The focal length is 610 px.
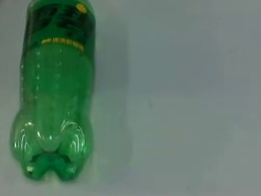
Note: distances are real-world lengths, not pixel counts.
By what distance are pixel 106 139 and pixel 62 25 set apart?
0.330 ft

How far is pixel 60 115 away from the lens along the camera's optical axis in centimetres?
44.8

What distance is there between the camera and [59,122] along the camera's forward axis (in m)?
0.445

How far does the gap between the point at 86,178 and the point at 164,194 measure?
0.203 feet

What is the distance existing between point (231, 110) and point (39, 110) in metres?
0.166

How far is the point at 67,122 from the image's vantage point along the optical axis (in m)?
0.446

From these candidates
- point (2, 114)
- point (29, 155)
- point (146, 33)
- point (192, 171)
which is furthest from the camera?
point (146, 33)

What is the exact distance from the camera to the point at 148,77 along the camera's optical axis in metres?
0.540

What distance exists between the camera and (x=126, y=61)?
55.4 centimetres

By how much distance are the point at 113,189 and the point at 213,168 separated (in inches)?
3.16

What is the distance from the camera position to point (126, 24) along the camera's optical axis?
1.930 feet

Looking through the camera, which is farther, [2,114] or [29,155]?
[2,114]

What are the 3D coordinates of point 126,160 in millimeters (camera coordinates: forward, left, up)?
(478, 3, -50)

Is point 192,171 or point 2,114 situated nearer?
point 192,171

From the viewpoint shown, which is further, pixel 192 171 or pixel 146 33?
pixel 146 33

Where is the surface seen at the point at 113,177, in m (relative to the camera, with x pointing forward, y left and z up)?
(0.467, 0.013, -0.062)

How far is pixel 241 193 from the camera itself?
18.02 inches

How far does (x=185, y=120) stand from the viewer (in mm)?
506

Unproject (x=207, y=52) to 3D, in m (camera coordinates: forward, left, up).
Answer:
(0.562, -0.070, 0.042)

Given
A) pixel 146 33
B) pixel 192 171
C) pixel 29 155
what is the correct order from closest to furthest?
pixel 29 155
pixel 192 171
pixel 146 33

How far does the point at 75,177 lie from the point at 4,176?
0.182ft

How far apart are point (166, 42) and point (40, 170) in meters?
0.190

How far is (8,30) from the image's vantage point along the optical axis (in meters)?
0.582
